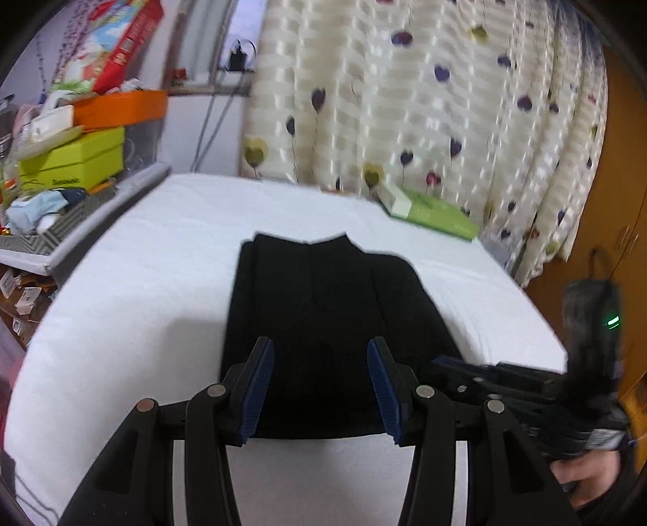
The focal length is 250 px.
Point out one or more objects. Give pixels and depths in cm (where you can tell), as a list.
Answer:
- side shelf (85,210)
- heart-patterned curtain (424,100): 46.7 cm

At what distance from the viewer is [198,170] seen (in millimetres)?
589

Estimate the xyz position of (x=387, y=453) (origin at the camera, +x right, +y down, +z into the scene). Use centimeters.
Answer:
(4.9, 12.5, 14.2)

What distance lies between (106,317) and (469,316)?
41.8cm

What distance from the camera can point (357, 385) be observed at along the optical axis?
17.3 centimetres

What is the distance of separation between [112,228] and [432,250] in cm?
52.8

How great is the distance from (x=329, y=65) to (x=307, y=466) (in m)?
0.646

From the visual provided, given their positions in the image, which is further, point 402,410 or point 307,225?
point 307,225

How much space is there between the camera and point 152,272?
0.220m

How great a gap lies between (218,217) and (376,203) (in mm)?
365

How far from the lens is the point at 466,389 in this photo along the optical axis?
133 mm

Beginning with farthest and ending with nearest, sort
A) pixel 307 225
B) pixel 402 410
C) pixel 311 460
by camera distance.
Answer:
1. pixel 307 225
2. pixel 311 460
3. pixel 402 410

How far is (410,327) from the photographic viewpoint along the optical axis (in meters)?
0.235

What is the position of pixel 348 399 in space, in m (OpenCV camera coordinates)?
(0.021, 0.086, 0.163)

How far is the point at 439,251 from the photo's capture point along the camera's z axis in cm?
43.0

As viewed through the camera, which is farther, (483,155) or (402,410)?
(483,155)

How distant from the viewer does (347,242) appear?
0.308 metres

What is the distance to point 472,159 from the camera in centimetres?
58.8
